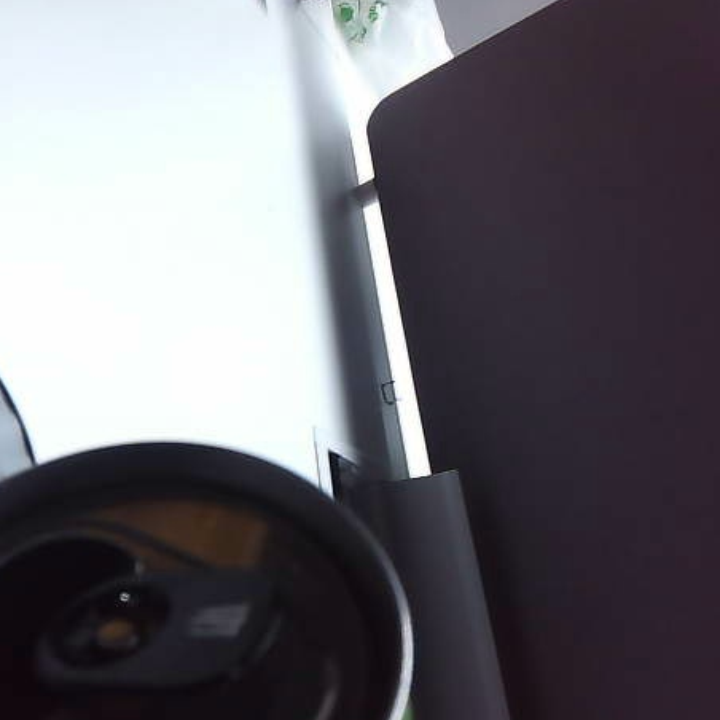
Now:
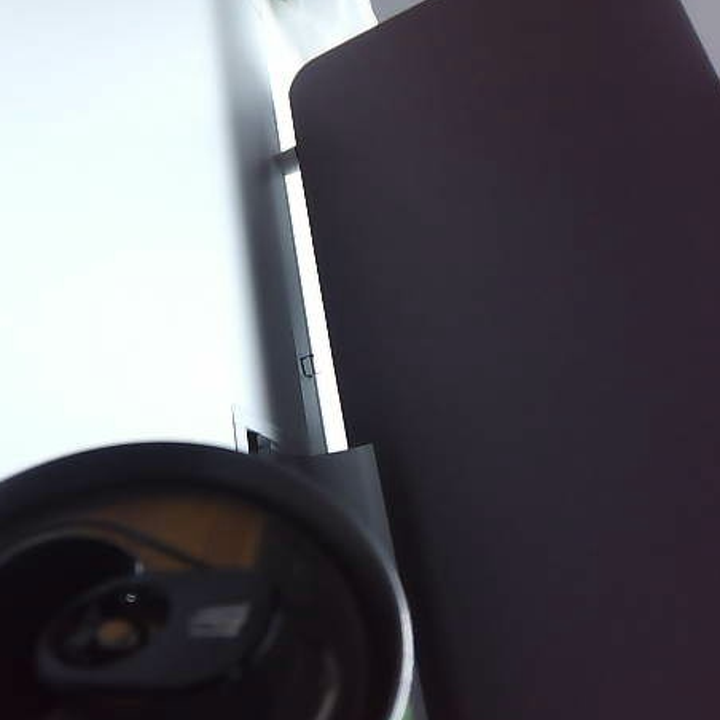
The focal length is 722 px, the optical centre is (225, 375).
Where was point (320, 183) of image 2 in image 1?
[398, 209]
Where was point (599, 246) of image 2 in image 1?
[692, 265]
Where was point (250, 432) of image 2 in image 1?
[332, 454]
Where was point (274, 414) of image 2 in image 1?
[356, 438]
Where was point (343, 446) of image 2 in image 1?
[425, 472]
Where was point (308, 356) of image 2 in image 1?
[388, 382]
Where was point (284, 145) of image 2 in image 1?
[362, 178]
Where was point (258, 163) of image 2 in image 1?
[337, 197]
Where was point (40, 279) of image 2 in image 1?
[133, 297]
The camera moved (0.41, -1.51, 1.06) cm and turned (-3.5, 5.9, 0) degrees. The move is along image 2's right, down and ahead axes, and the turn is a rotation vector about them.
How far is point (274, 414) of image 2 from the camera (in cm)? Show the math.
Same point in image 1: (356, 438)
Lens distortion: small
With the camera's turn undone = (356, 438) rotated by (3.5, -5.9, 0) degrees = (280, 393)
Disparity in y = 393 - 414 = -21 px
Pixels from centre = 393 - 375 = 18 px
Depth = (focal length · move down - pixels from centre · move ahead) / disparity = (722 · (-1.51) - 18 · 1.06) / (-21) = (-1090.22 - 19.08) / (-21) = -1109.3 / (-21) = 52.8 cm
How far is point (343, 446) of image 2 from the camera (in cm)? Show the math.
Same point in image 1: (425, 472)
Lens distortion: small
With the camera's turn undone = (425, 472) rotated by (3.5, -5.9, 0) degrees = (346, 426)
Disparity in y = 426 - 446 = -20 px
Pixels from centre = 426 - 375 = 51 px
Depth = (focal length · move down - pixels from centre · move ahead) / disparity = (722 · (-1.51) - 51 · 1.06) / (-20) = (-1090.22 - 54.06) / (-20) = -1144.28 / (-20) = 57.2 cm
